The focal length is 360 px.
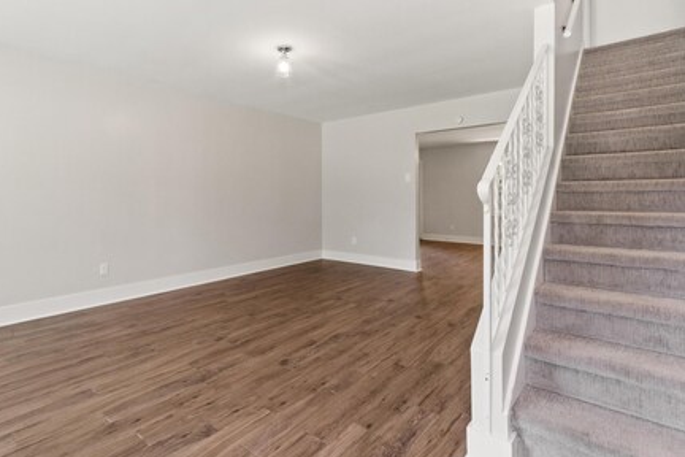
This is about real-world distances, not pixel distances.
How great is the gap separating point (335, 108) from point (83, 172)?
3306 mm

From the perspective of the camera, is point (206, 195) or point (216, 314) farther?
point (206, 195)

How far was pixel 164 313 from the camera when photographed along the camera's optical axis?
3403 mm

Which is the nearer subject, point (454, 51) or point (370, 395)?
point (370, 395)

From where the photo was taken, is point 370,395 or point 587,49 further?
point 587,49

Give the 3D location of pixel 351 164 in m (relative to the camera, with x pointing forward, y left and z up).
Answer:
(5.93, -0.11, 1.10)

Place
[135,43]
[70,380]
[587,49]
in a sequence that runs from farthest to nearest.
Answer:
[587,49], [135,43], [70,380]

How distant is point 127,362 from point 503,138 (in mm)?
2652

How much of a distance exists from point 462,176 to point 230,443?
25.8 feet

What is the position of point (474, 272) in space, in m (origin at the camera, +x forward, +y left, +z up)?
(5.38, -1.86, -0.59)

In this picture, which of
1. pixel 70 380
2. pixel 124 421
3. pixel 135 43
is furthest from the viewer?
pixel 135 43

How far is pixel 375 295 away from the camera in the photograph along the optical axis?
407 cm

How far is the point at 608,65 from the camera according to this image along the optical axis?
3.67 m

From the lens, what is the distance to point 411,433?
1.80 meters

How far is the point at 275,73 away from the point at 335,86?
0.82 meters

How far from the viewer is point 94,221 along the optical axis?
3.50m

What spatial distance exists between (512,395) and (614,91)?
2968 mm

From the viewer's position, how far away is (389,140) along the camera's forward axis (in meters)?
5.50

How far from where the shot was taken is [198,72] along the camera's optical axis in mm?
3527

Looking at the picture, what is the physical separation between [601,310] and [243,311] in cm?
280

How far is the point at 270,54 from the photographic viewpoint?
123 inches

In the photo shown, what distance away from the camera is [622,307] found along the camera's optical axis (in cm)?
174

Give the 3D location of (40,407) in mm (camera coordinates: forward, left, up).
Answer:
(1912, 1641, -953)
